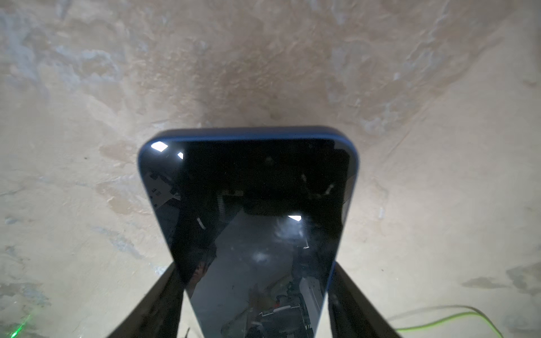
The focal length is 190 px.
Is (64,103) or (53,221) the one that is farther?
(53,221)

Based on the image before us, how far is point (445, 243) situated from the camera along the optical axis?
0.131 m

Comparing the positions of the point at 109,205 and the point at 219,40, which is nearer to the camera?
the point at 219,40

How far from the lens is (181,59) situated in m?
0.084

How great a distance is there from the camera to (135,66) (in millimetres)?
86

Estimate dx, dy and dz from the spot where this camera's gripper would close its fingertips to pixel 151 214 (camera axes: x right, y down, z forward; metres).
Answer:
(-0.073, -0.019, 0.029)

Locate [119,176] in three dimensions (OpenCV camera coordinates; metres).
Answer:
(-0.085, 0.007, 0.112)

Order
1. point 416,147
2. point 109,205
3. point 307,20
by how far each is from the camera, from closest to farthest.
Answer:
point 307,20 < point 416,147 < point 109,205

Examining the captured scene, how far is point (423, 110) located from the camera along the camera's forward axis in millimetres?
92

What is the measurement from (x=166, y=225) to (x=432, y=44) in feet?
0.427

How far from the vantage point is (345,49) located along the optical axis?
0.268 feet

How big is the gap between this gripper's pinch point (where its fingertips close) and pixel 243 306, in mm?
23

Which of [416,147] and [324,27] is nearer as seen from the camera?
[324,27]

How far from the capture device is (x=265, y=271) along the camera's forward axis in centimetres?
8.6

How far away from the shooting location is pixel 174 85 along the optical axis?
0.292 ft

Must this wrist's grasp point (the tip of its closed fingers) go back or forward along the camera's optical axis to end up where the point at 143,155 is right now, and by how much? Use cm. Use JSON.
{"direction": "back", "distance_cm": 3.6}

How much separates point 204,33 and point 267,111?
0.040 meters

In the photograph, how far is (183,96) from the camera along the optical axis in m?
0.091

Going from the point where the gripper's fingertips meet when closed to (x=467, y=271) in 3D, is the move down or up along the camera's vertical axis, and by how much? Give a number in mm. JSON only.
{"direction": "down", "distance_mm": 25}

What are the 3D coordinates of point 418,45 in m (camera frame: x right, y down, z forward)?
(0.066, -0.047, 0.081)

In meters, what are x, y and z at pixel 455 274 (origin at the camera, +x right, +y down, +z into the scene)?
(0.147, 0.079, 0.145)

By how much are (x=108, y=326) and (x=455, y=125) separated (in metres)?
0.318

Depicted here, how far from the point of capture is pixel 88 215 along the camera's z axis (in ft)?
0.413

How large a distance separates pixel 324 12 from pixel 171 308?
121 millimetres

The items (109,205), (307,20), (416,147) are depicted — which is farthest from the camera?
(109,205)

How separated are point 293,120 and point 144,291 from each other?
18.3 centimetres

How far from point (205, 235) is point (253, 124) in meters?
0.053
